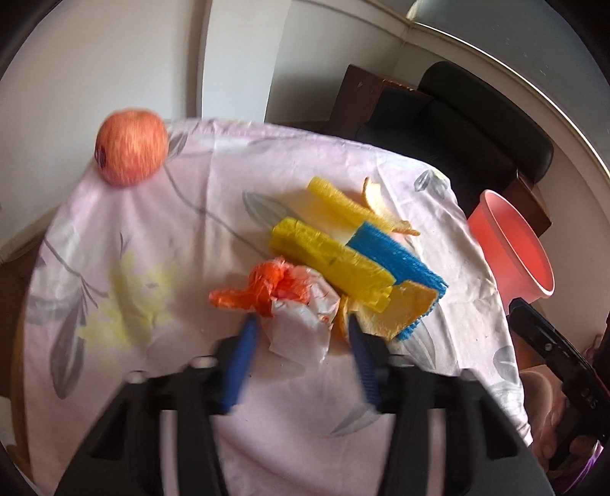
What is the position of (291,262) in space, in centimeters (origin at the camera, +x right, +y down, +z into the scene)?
(-0.9, 0.3, 17.4)

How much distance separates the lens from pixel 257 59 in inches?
23.40

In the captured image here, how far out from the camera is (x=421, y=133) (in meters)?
0.875

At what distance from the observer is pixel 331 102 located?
3.983 ft

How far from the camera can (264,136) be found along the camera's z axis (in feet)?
0.854

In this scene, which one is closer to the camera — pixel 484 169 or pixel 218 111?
pixel 218 111

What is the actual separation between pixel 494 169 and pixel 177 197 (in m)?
1.173

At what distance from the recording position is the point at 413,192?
0.935ft

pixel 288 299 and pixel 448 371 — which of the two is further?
pixel 448 371

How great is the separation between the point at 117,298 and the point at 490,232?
429 millimetres

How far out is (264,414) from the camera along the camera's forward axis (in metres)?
0.117

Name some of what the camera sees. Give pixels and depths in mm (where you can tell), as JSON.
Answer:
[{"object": "bin", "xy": [511, 248]}, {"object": "orange peel", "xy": [404, 309], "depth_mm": 160}, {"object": "flowered tablecloth", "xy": [183, 236], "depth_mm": 170}, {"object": "red apple", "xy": [132, 147], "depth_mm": 149}, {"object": "blue foam net", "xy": [397, 259]}, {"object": "yellow foam net", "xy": [332, 259]}]

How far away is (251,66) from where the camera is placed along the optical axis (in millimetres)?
610

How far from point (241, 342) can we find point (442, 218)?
0.948ft

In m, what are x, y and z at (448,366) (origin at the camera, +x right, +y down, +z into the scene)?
(0.126, 0.093, 0.160)

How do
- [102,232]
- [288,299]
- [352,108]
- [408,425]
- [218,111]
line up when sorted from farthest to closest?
[352,108] → [218,111] → [102,232] → [288,299] → [408,425]

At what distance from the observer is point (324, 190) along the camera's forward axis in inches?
7.03

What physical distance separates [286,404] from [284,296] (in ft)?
0.227
